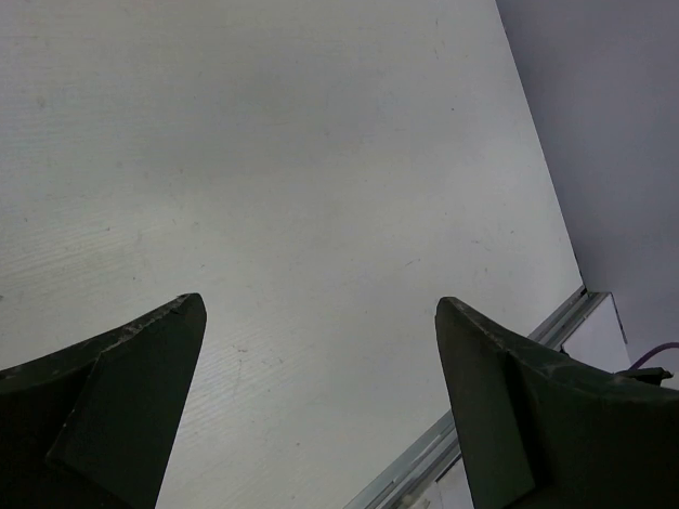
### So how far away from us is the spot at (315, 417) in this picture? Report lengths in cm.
About 33.5 centimetres.

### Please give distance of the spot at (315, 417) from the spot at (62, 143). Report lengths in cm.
About 26.0 centimetres.

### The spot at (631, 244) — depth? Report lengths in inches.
About 25.1 inches.

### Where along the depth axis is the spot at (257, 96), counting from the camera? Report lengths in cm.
About 34.3 centimetres.

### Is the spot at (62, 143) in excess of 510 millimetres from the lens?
Nope.

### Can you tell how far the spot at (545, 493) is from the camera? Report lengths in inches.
About 3.0 inches.

